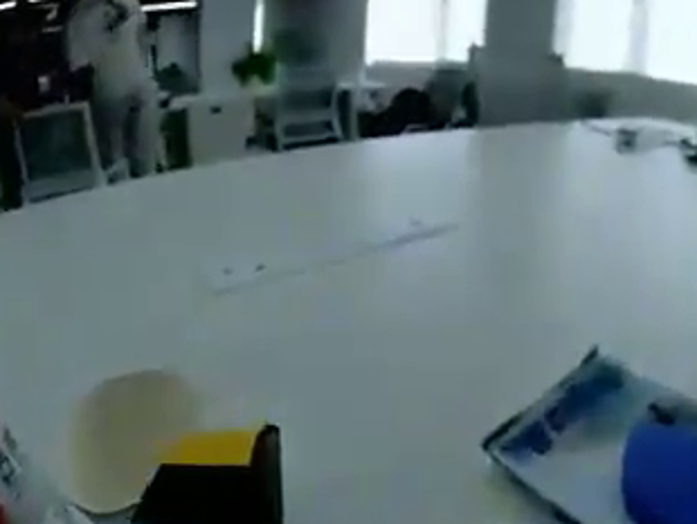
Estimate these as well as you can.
[request] Next: depth of the spot at pixel (390,127) minus depth of the spot at pixel (689,270). In meters, please. Answer in JSON.
[reply] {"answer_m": 2.28}
[request] Where along the depth axis is the spot at pixel (473,19), counting from the camera? In meters, please. Answer in JSON.
[reply] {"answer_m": 2.99}
[request] What's the difference between how far the spot at pixel (320,430) is and how far the spot at pixel (480,493) is from the camera? In meters, please. Answer in JSON.
[reply] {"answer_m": 0.06}
